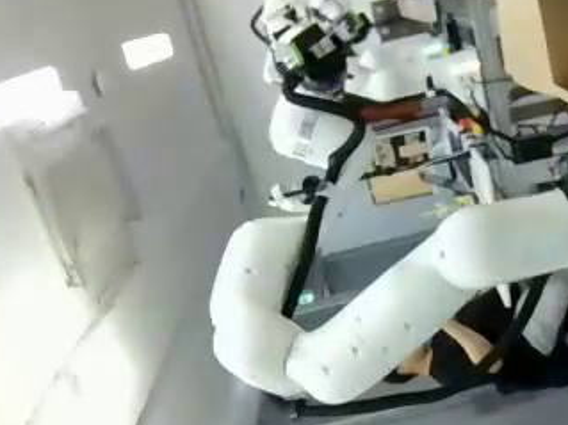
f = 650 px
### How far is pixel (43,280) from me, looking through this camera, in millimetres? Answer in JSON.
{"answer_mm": 2605}

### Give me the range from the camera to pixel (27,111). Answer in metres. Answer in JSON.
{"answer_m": 2.826}

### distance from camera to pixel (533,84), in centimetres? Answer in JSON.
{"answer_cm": 74.6}

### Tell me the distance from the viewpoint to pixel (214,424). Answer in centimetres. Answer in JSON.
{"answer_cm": 384.8}

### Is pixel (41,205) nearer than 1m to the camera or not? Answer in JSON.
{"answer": false}

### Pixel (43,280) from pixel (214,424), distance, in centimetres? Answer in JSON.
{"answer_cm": 171.2}

